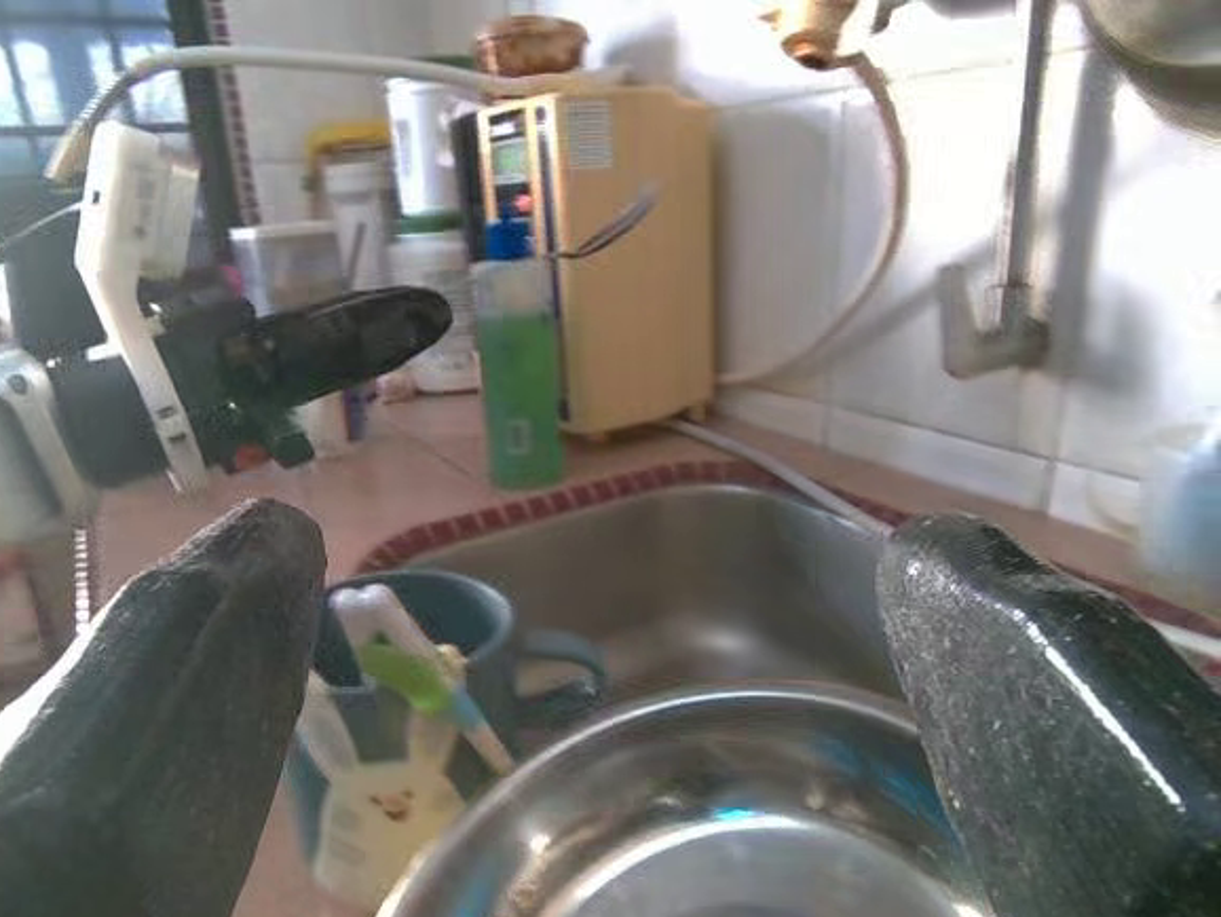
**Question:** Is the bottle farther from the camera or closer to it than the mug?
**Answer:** farther

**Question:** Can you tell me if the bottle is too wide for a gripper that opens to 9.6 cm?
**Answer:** no

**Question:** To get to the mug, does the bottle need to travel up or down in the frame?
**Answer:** down

